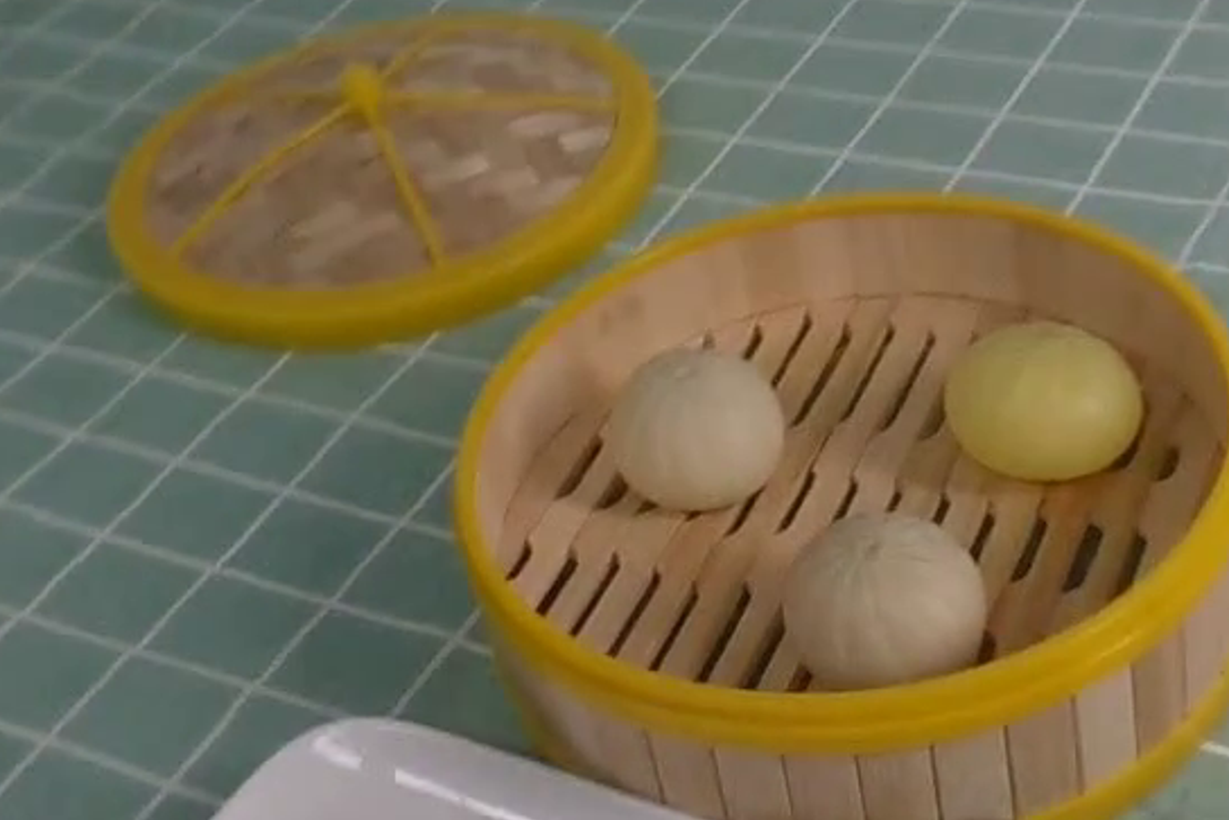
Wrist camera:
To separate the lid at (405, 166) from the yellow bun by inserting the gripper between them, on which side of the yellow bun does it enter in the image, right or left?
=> left
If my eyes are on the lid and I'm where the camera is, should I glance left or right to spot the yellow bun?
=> right
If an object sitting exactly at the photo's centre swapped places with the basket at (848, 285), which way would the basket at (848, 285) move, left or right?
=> left
